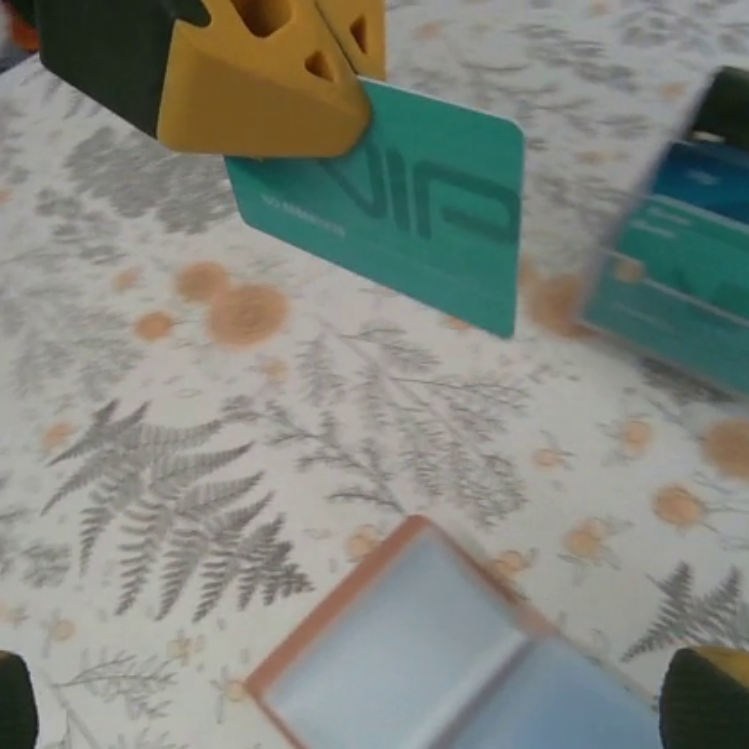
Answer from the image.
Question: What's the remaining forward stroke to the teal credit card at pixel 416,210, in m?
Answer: 0.084 m

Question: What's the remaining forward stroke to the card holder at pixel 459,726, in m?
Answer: 0.120 m

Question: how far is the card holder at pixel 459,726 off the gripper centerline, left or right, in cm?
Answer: right: 4.3 cm

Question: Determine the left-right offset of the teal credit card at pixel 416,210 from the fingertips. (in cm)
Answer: right: 1.5 cm

